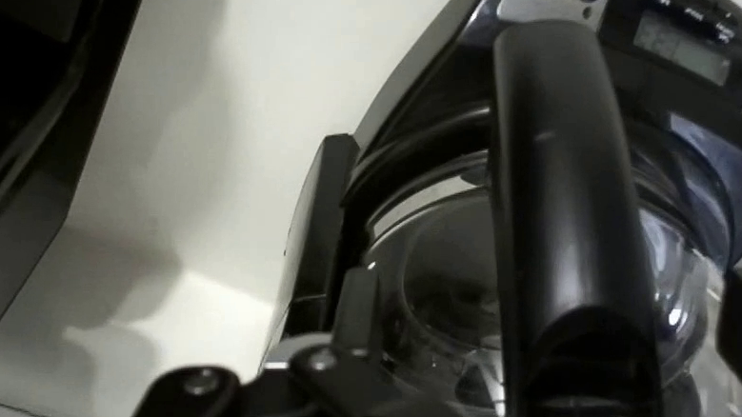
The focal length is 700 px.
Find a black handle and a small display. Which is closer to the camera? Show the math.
Black handle: pixel (575, 289), depth ≈ 14.5 cm
Small display: pixel (665, 40), depth ≈ 24.2 cm
Compare the depths: 14.5 < 24.2
Answer: black handle
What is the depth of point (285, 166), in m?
0.333
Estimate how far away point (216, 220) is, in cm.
35.7
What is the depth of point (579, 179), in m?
0.158
